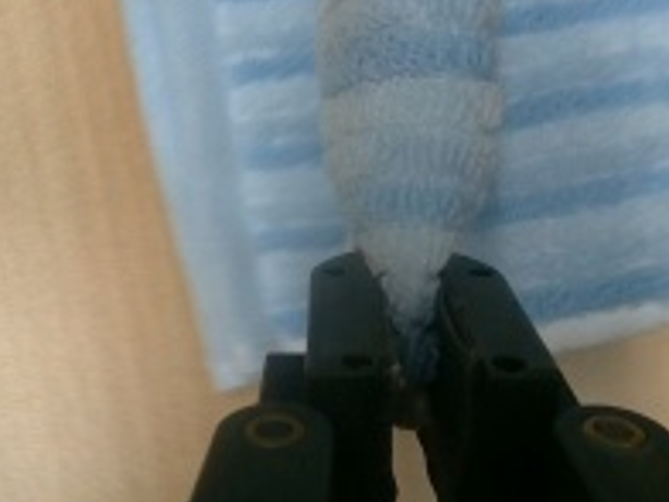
For this image, is the camera closer to pixel <168, 87> or not, when compared with pixel <383, 25>?
no

Say which is more distant from the camera: pixel <530, 138> or pixel <667, 442>. Answer in a sentence.
Pixel <530, 138> is deeper.

What's the depth to pixel <571, 73>? Roughly is fine. Tell me briefly.
Maybe 0.18 m.

